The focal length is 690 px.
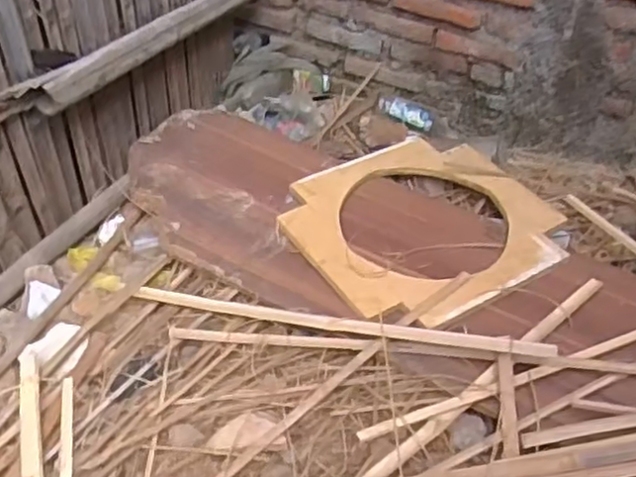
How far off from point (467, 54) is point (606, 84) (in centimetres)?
30.6

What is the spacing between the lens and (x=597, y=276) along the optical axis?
1231 mm

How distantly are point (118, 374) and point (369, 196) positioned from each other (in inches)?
23.74

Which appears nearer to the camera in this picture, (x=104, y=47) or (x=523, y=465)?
(x=523, y=465)

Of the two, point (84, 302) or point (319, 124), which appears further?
point (319, 124)

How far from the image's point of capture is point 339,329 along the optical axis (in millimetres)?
1144

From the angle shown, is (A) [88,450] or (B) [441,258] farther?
(B) [441,258]

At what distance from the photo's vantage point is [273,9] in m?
1.755

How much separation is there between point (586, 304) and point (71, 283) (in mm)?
914

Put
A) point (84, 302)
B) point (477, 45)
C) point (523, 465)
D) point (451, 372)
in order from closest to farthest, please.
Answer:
point (523, 465)
point (451, 372)
point (84, 302)
point (477, 45)

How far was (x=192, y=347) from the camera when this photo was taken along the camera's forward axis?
3.763ft

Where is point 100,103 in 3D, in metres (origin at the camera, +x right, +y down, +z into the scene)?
(-0.427, -0.264, 1.359)

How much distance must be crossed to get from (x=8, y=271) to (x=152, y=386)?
365 millimetres

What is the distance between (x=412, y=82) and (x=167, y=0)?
2.000 feet

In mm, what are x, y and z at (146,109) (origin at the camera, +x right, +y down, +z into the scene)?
(-372, -280, 1508)

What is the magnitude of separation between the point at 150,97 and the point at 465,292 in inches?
31.58

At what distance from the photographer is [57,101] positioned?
3.841ft

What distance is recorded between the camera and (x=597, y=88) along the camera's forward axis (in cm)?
151.1

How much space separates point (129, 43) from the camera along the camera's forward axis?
51.70 inches

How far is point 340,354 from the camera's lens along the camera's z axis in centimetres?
112.4

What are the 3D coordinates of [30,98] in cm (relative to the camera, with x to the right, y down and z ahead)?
(-47.7, -23.2, 114.9)

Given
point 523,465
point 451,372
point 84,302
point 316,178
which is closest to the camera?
point 523,465

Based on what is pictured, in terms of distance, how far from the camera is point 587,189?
1.514 meters
